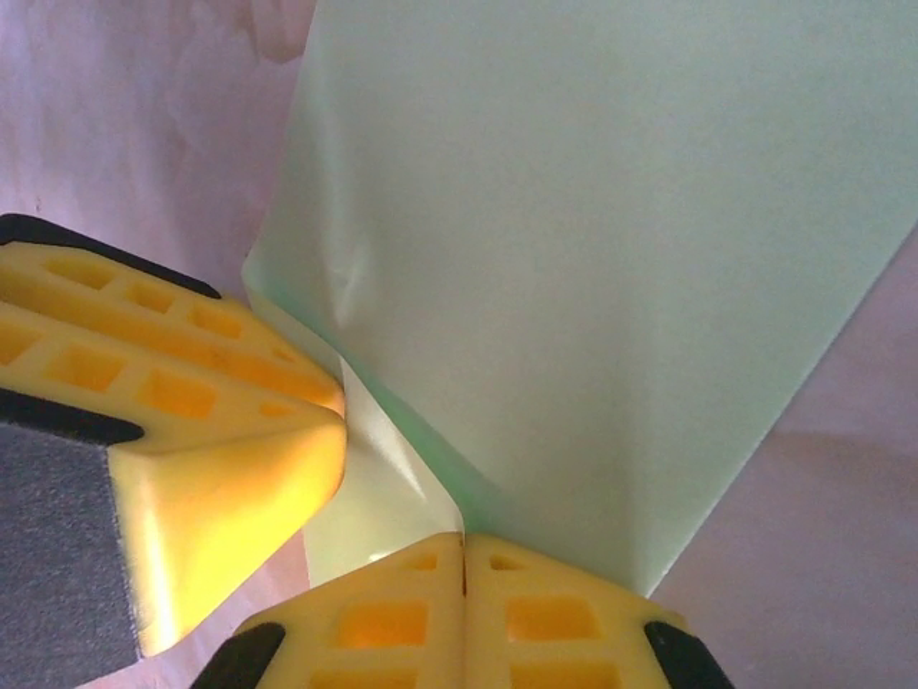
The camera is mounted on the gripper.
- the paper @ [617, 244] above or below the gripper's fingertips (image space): above
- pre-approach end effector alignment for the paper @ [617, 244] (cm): right by 2.0, up by 5.3
